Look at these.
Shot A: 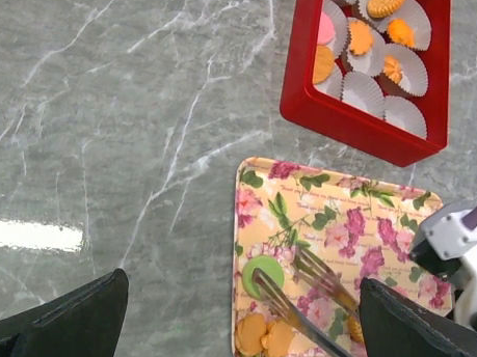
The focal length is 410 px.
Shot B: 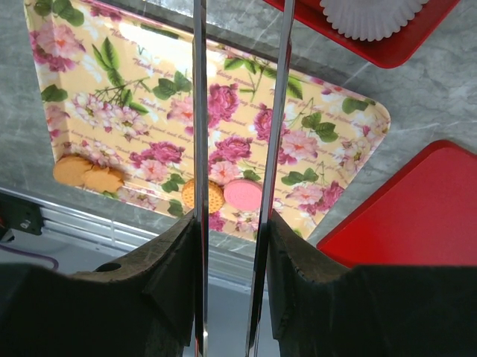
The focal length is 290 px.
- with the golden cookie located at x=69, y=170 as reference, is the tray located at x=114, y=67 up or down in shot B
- Up
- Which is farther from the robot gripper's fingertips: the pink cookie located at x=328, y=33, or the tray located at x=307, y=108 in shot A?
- The pink cookie
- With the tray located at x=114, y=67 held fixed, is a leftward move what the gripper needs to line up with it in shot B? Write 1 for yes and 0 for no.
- 1
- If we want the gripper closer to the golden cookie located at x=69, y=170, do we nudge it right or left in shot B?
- Left
